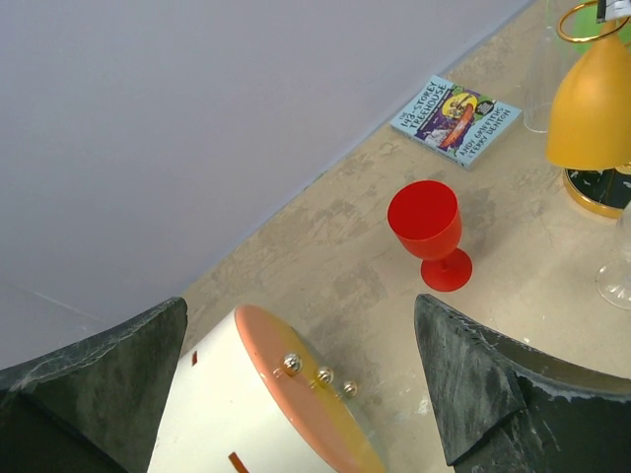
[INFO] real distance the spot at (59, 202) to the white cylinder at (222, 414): 17.6 inches
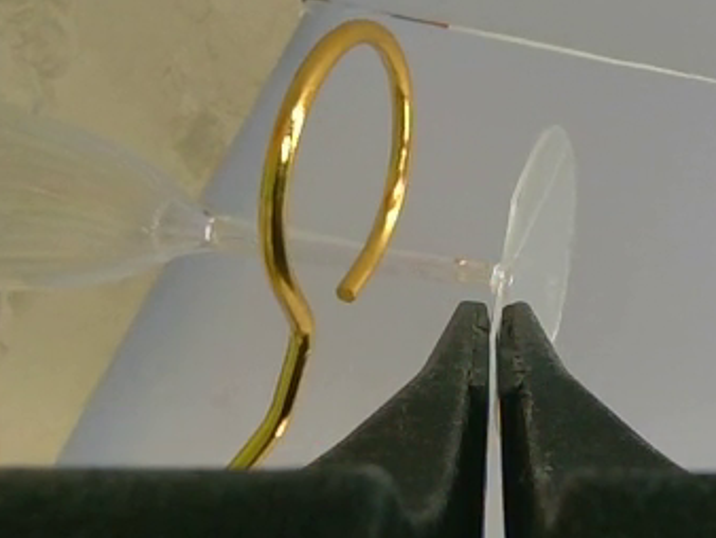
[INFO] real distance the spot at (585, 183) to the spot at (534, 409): 20.9 inches
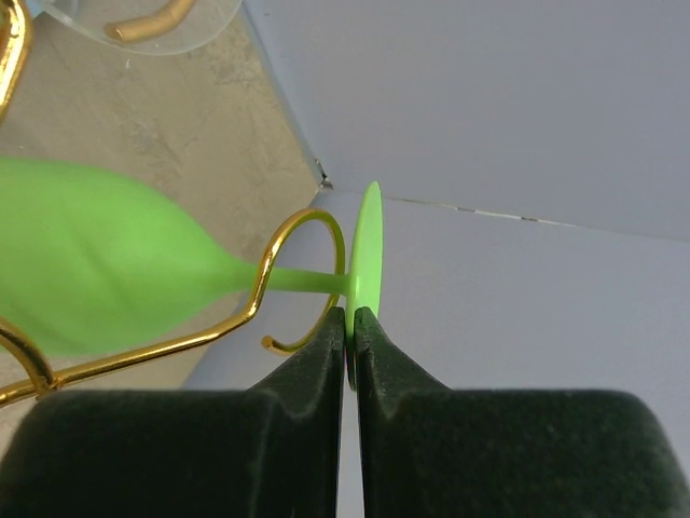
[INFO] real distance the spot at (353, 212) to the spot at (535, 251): 10.5 inches
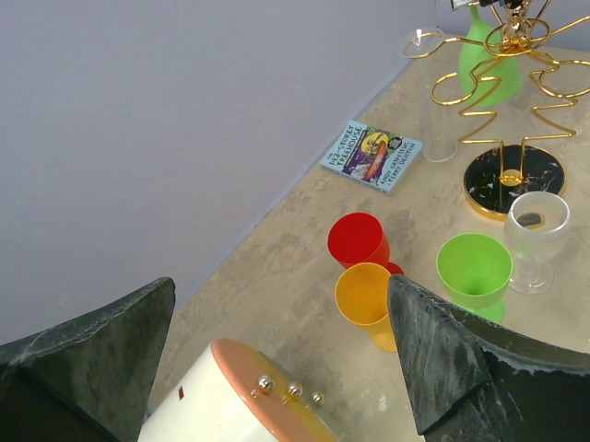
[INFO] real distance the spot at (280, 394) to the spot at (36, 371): 16.1 inches
